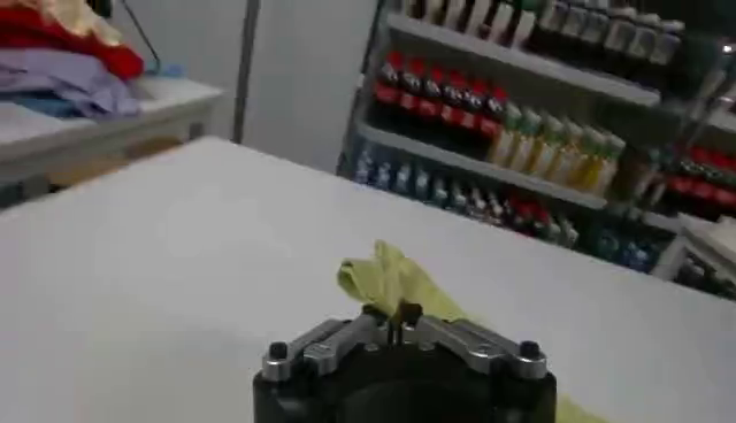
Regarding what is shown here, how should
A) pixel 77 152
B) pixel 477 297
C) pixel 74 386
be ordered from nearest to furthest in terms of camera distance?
pixel 74 386 → pixel 477 297 → pixel 77 152

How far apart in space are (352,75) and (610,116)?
111.4 centimetres

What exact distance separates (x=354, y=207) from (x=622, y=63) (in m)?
1.164

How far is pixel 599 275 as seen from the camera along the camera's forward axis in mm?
583

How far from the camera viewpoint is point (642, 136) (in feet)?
4.056

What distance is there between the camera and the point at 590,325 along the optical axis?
1.469 ft

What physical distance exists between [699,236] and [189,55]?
2.193 meters

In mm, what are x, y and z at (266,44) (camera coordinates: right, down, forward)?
(-500, -835, 1833)

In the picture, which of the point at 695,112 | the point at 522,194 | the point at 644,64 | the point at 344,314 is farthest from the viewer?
the point at 522,194

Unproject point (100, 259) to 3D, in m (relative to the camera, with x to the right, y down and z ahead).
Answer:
(-0.235, 0.038, 0.330)

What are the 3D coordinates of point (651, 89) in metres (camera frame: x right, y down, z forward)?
(0.912, -0.411, 1.215)

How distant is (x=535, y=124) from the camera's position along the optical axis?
127.0 centimetres

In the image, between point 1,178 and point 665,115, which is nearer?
point 1,178

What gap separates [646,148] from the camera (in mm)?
1203

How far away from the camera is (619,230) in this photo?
125.2cm

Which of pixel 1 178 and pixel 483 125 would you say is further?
pixel 483 125

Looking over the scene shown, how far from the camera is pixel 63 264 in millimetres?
312

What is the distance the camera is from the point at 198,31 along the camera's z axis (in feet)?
6.059

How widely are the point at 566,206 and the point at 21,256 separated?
64.25 inches

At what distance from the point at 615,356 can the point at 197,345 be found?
41.7cm

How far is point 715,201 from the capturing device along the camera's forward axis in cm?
129.7

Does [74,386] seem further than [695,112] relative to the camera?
No

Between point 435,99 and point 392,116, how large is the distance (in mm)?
157
